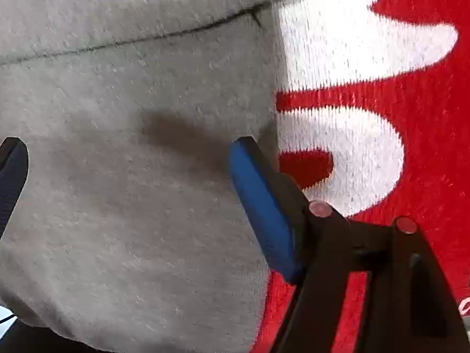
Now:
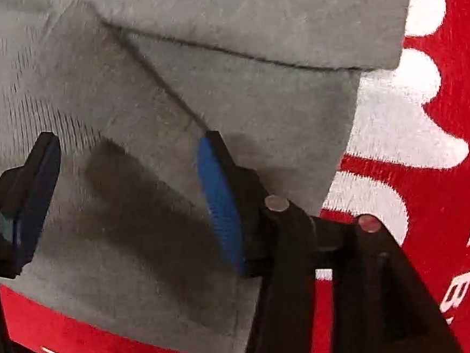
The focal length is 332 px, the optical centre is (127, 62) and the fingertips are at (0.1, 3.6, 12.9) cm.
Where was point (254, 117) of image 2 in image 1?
[176, 90]
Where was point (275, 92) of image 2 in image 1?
[187, 59]
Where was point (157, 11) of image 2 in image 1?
[62, 32]
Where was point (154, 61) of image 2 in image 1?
[82, 72]
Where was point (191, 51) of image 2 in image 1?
[105, 52]
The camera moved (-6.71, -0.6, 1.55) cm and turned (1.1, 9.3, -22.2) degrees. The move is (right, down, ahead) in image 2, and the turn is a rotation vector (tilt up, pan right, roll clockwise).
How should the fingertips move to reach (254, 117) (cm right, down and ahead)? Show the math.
Same point in image 1: (176, 90)
Lens distortion: small
Without the rotation = (176, 90) rotated by (-1.1, -9.3, 22.2) degrees = (108, 102)
Shift in x = 108 − 254 = -146 px
Pixels from centre = 108 − 127 = -19 px
Depth = (focal length × move right − pixels from centre × move ahead) / shift = (332 × (-6.71) − (-19) × 1.55) / (-146) = (-2227.72 − (-29.45)) / (-146) = -2198.27 / (-146) = 15.1 cm
Right of the camera ≈ 6.1 cm
Down from the camera ≈ 2.7 cm
Offset = (right, down, depth) − fingertips = (6.1, 2.7, 15.1) − (0.1, 3.6, 12.9) = (6.0, -0.9, 2.2) cm
Between the fingers? no
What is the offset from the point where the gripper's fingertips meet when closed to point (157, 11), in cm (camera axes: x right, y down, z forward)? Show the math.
Same point in image 1: (62, 32)
Lens distortion: small
Without the rotation = (62, 32) rotated by (-1.1, -9.3, 22.2) degrees = (21, 3)
Shift in x = 21 − 157 = -136 px
Pixels from centre = 21 − 127 = -106 px
Depth = (focal length × move right − pixels from centre × move ahead) / shift = (332 × (-6.71) − (-106) × 1.55) / (-136) = (-2227.72 − (-164.3)) / (-136) = -2063.42 / (-136) = 15.2 cm
Right of the camera = (x − centre x) × depth / focal length = (157 − 127) × 15.2 / 332 = 1.4 cm
Down from the camera = (y − centre y) × depth / focal length = (11 − 62) × 15.2 / 332 = -2.3 cm
Offset = (right, down, depth) − fingertips = (1.4, -2.3, 15.2) − (0.1, 3.6, 12.9) = (1.3, -5.9, 2.3) cm
Between the fingers? no
